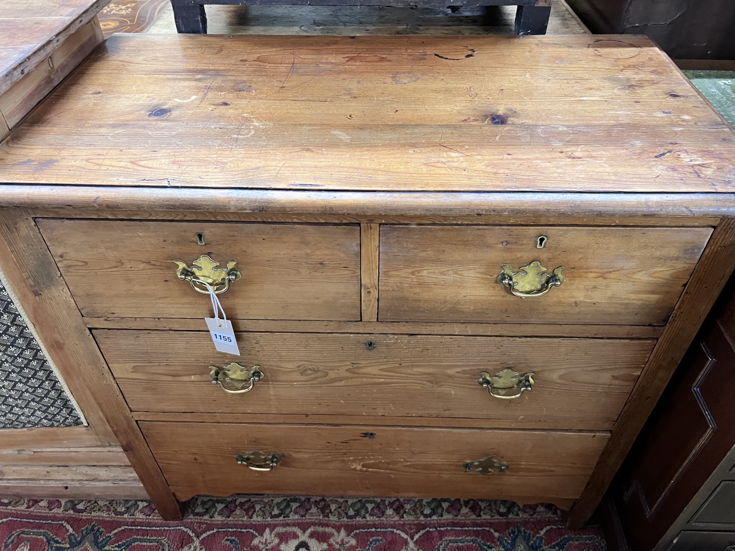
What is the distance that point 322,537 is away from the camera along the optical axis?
1.21 meters

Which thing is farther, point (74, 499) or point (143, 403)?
point (74, 499)

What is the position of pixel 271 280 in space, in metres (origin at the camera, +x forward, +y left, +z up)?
(0.76, 0.14, -0.01)

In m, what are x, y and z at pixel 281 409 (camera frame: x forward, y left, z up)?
(0.96, 0.16, -0.25)

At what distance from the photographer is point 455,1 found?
0.96 meters

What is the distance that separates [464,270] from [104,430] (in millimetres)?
851

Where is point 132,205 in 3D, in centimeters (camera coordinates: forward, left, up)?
(66, 30, 9)

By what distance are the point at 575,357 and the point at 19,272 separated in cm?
88

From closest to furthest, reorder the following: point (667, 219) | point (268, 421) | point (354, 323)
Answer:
point (667, 219) → point (354, 323) → point (268, 421)

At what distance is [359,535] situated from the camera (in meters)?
1.21

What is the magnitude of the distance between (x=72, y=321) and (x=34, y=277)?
9cm

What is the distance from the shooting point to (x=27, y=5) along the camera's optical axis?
0.89 m

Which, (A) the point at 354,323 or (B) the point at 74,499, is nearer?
(A) the point at 354,323

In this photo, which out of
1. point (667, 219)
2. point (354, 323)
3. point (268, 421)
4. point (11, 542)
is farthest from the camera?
point (11, 542)

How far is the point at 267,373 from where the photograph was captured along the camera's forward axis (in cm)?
89

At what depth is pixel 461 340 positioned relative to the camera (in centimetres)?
83

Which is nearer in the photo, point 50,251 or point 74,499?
point 50,251

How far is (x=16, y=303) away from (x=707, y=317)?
3.77 feet

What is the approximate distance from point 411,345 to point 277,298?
230mm

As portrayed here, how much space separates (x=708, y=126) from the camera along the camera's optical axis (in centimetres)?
76

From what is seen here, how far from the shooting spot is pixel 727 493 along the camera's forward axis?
2.84 ft

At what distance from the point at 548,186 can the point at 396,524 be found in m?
0.93

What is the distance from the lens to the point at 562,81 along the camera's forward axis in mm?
867
